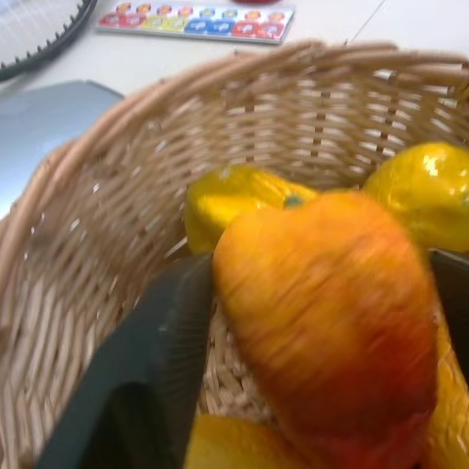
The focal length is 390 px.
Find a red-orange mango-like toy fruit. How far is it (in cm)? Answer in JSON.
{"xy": [330, 321], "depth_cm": 7.8}
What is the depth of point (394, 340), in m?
0.08
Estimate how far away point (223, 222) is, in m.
0.16
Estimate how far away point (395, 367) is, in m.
0.08
